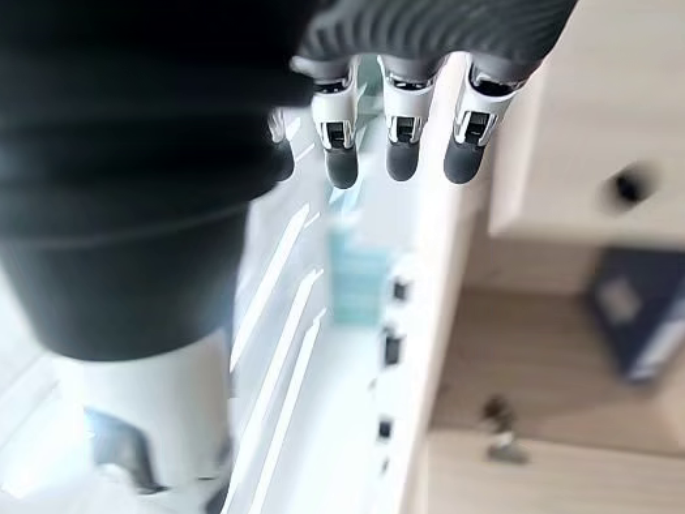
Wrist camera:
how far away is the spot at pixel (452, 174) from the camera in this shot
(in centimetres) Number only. 18.1
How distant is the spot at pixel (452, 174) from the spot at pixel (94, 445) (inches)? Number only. 6.3
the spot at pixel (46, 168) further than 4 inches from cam No
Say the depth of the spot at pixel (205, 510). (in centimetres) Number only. 10.8
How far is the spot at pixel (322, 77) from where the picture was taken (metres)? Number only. 0.134
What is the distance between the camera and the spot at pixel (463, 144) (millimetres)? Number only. 162
